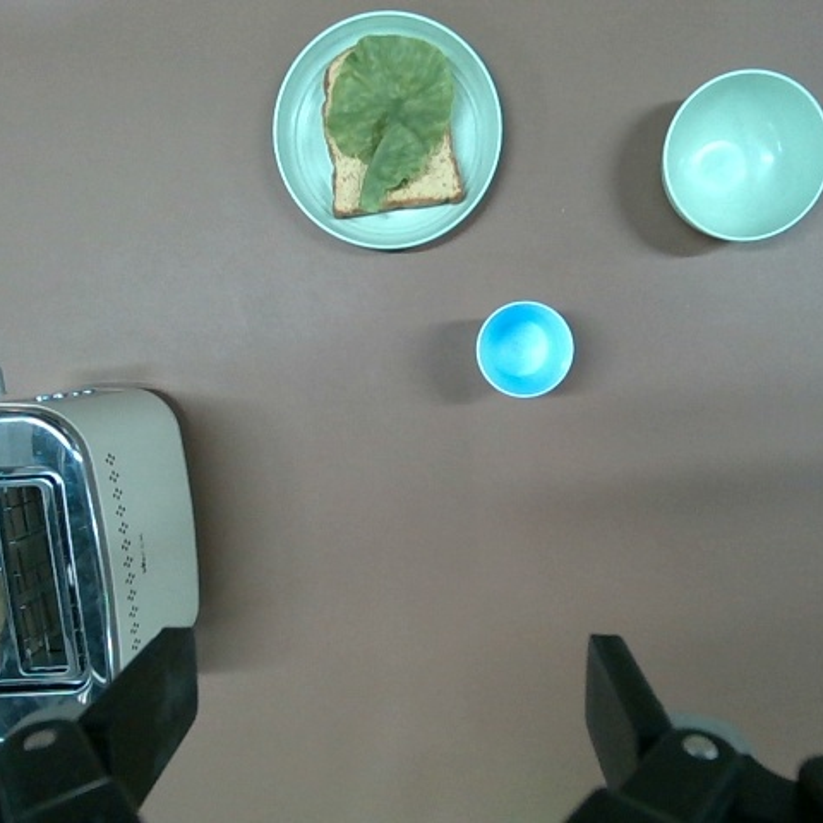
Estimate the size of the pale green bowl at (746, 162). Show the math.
True size ≈ 13.5 cm
Opposite edges: (688, 98), (804, 213)
Apparent size = √((804 − 688)² + (213 − 98)²) = 163 px
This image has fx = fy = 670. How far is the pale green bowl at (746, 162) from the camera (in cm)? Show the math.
Depth = focal length × true size ÷ apparent size = 670 × 13.5 ÷ 163 = 55.5 cm
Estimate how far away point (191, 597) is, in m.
0.614
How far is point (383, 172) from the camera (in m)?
0.562
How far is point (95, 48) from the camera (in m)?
0.597
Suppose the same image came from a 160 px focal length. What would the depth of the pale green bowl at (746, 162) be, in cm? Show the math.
Depth = focal length × true size ÷ apparent size = 160 × 13.5 ÷ 163 = 13.3 cm
